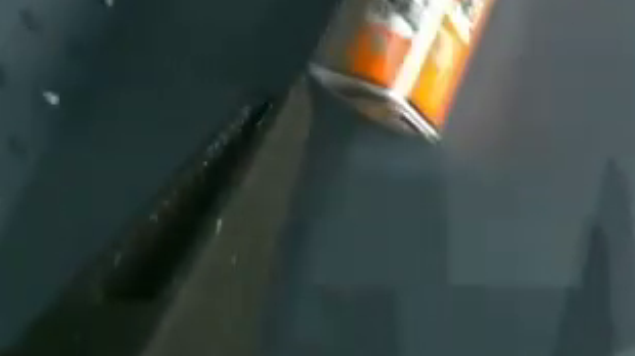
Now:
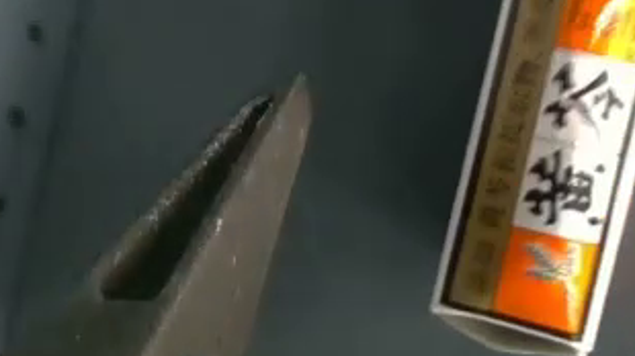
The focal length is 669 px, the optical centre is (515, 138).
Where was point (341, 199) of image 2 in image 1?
[287, 57]
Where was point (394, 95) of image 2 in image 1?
[336, 1]
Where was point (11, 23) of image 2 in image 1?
out of view
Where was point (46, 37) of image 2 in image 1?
out of view
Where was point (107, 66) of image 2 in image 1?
out of view
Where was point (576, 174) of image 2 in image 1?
out of view
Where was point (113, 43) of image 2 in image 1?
out of view
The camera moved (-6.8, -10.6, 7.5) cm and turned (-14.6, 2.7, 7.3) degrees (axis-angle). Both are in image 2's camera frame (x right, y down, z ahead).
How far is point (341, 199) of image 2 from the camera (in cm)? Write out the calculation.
Same point in image 1: (287, 57)
Lens distortion: small
Without the rotation = (287, 57) rotated by (14.6, -2.7, -7.3) degrees = (215, -93)
Shift in y = -93 - 199 = -292 px
Pixels from centre = -93 - 138 = -231 px
Depth = (focal length × move down - pixels from centre × move ahead) / shift = (669 × (-10.6) - (-231) × 7.5) / (-292) = (-7091.4 - (-1732.5)) / (-292) = -5358.9 / (-292) = 18.4 cm
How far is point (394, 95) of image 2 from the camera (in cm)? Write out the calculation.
Same point in image 1: (336, 1)
Lens distortion: small
Without the rotation = (336, 1) rotated by (14.6, -2.7, -7.3) degrees = (255, -164)
Shift in y = -164 - 95 = -259 px
Pixels from centre = -164 - 138 = -302 px
Depth = (focal length × move down - pixels from centre × move ahead) / shift = (669 × (-10.6) - (-302) × 7.5) / (-259) = (-7091.4 - (-2265)) / (-259) = -4826.4 / (-259) = 18.6 cm
